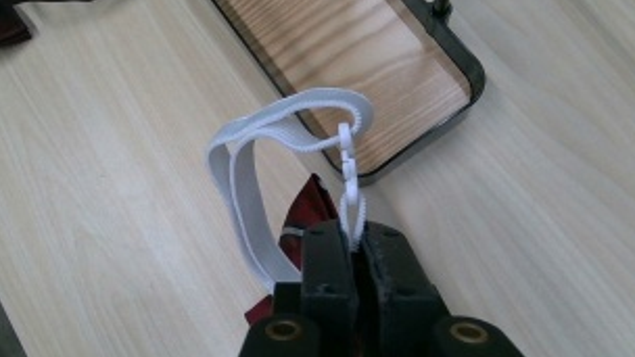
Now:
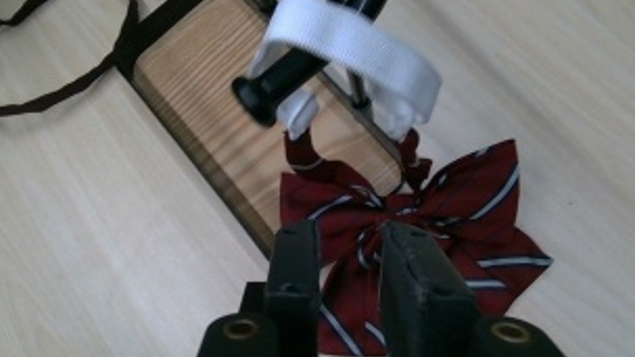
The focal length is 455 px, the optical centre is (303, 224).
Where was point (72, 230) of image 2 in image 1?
[116, 129]
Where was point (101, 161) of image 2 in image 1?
[150, 59]
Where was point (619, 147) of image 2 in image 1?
out of view
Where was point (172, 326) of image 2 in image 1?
[218, 233]
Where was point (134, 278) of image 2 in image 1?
[181, 182]
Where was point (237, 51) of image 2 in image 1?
out of view
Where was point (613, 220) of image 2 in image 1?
out of view
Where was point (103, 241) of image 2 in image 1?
[149, 141]
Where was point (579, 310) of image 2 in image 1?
out of view
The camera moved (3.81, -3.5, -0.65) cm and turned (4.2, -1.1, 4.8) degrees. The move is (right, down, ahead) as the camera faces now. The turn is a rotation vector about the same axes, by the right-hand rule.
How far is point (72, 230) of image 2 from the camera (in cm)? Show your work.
In image 1: (116, 129)
Lens distortion: small
Corrected for the turn = (116, 129) rotated by (-4.2, 1.1, -4.8) degrees = (122, 179)
Parallax in y = 179 − 230 = -51 px
Pixels from centre = 179 − 224 = -45 px
Depth = (focal length × move down − pixels from centre × move ahead) / parallax = (455 × (-3.5) − (-45) × (-0.65)) / (-51) = (-1592.5 − 29.25) / (-51) = -1621.75 / (-51) = 31.8 cm
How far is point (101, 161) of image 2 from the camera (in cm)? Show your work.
In image 1: (150, 59)
Lens distortion: small
Corrected for the turn = (150, 59) rotated by (-4.2, 1.1, -4.8) degrees = (151, 109)
Parallax in y = 109 − 161 = -52 px
Pixels from centre = 109 − 224 = -115 px
Depth = (focal length × move down − pixels from centre × move ahead) / parallax = (455 × (-3.5) − (-115) × (-0.65)) / (-52) = (-1592.5 − 74.75) / (-52) = -1667.25 / (-52) = 32.1 cm
